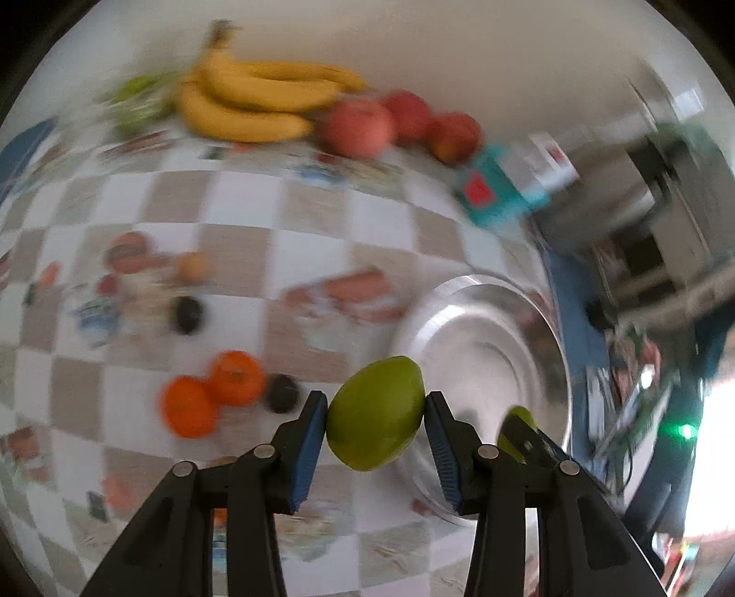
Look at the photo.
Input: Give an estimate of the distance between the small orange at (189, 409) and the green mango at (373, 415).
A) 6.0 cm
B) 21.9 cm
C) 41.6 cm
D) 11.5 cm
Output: D) 11.5 cm
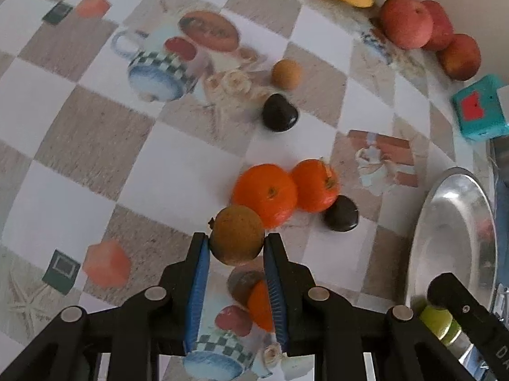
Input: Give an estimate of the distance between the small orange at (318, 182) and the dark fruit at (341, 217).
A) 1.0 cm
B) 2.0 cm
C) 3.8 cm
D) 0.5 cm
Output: C) 3.8 cm
